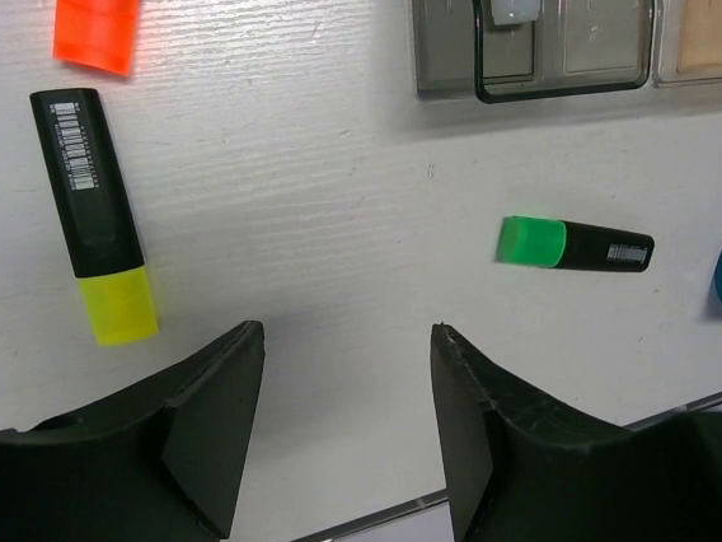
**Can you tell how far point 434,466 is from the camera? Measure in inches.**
12.2

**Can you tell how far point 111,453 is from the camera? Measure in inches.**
2.4

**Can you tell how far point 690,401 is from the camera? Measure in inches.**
14.6

